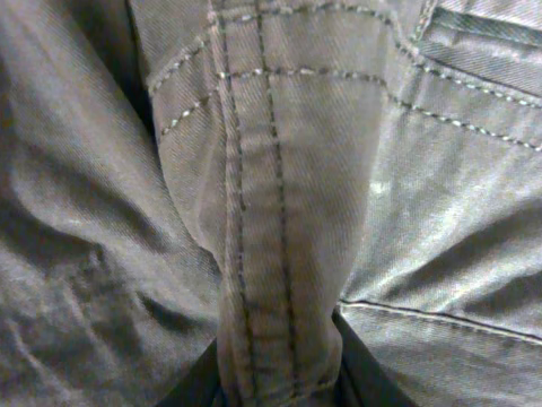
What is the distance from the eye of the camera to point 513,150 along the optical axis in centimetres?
10.7

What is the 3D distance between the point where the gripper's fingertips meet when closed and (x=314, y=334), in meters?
0.024

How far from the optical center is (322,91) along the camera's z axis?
72mm

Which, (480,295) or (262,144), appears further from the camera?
(480,295)

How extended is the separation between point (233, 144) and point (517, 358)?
0.122 m

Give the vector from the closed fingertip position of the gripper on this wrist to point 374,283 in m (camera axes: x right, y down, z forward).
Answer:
(0.029, -0.009, 0.020)

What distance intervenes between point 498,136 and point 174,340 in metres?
0.119

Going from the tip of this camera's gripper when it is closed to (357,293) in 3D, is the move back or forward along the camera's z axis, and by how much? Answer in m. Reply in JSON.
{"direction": "forward", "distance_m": 0.020}

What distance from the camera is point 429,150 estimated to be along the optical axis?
10.7 centimetres

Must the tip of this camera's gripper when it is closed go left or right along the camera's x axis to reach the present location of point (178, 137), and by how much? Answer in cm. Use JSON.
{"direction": "left", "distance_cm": 2.7}

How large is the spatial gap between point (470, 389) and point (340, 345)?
8.3 centimetres

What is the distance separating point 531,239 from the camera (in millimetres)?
114

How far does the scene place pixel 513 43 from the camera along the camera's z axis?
9.9cm

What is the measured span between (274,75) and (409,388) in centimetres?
11.2

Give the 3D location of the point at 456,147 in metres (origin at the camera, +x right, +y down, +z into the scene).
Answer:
(0.056, -0.017, 0.107)

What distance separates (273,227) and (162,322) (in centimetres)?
6.6

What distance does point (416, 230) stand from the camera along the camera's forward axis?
0.365 feet

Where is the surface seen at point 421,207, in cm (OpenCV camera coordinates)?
(4.6, 0.1, 11.0)

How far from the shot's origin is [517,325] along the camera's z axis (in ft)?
0.388

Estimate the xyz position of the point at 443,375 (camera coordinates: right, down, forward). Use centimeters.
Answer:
(5.9, 5.9, 12.2)

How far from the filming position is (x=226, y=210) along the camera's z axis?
78 millimetres

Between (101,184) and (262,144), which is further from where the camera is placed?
(101,184)

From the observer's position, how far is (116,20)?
0.096 meters

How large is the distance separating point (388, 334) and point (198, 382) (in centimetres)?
7.9

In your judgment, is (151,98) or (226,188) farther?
(151,98)
